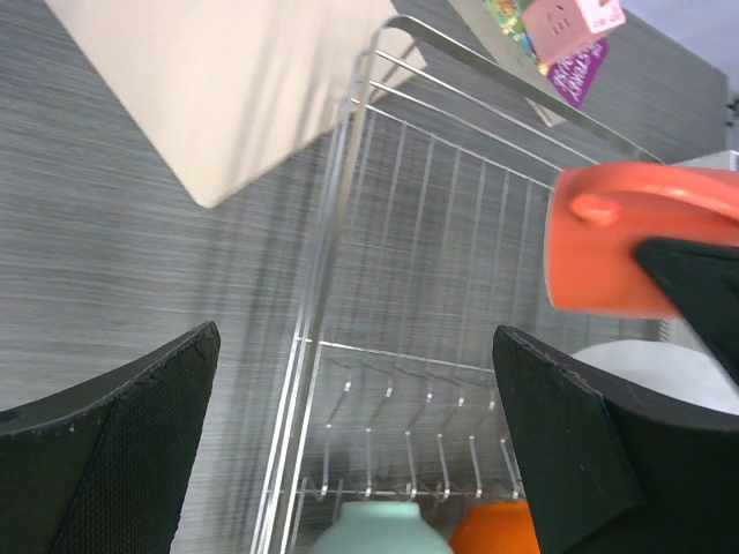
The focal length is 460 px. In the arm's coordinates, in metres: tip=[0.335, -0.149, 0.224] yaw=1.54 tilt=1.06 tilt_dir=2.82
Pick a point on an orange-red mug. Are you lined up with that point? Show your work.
Orange-red mug: at (609, 207)
Going straight down, the gripper lands at: (232, 331)
Error right in the picture ≈ 0.122 m
Error up in the picture ≈ 0.057 m
Picture right, in the arm's axes = (cos(yaw), sin(yaw)) = (cos(1.54), sin(1.54)) = (0.031, 1.000)
Picture up, in the arm's axes = (-sin(yaw), cos(yaw)) = (-1.000, 0.031)
Move = error right × picture right + error up × picture up = 0.122 × (0.031, 1.000) + 0.057 × (-1.000, 0.031) = (-0.053, 0.124) m
Target = tip + move = (0.335, -0.149) + (-0.053, 0.124) = (0.282, -0.025) m
Distance to move = √((-0.053)² + 0.124²) = 0.135 m
Lined up (within 0.02 m)? 0.135 ≥ 0.02, so no
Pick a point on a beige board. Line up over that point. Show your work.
Beige board: at (229, 83)
Going straight down, the gripper lands at: (232, 331)
Error right in the picture ≈ -0.012 m
Error up in the picture ≈ 0.183 m
Picture right, in the arm's axes = (cos(yaw), sin(yaw)) = (cos(1.54), sin(1.54)) = (0.031, 1.000)
Picture up, in the arm's axes = (-sin(yaw), cos(yaw)) = (-1.000, 0.031)
Move = error right × picture right + error up × picture up = -0.012 × (0.031, 1.000) + 0.183 × (-1.000, 0.031) = (-0.183, -0.006) m
Target = tip + move = (0.335, -0.149) + (-0.183, -0.006) = (0.152, -0.155) m
Distance to move = √((-0.183)² + (-0.006)²) = 0.183 m
Lined up before the move (within 0.02 m)? 0.183 ≥ 0.02, so no
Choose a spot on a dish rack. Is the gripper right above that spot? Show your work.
Dish rack: at (427, 259)
Going straight down, the gripper lands at: (232, 331)
Error right in the picture ≈ 0.170 m
Error up in the picture ≈ 0.065 m
Picture right, in the arm's axes = (cos(yaw), sin(yaw)) = (cos(1.54), sin(1.54)) = (0.031, 1.000)
Picture up, in the arm's axes = (-sin(yaw), cos(yaw)) = (-1.000, 0.031)
Move = error right × picture right + error up × picture up = 0.170 × (0.031, 1.000) + 0.065 × (-1.000, 0.031) = (-0.060, 0.172) m
Target = tip + move = (0.335, -0.149) + (-0.060, 0.172) = (0.275, 0.023) m
Distance to move = √((-0.060)² + 0.172²) = 0.182 m
Lined up (within 0.02 m)? 0.182 ≥ 0.02, so no
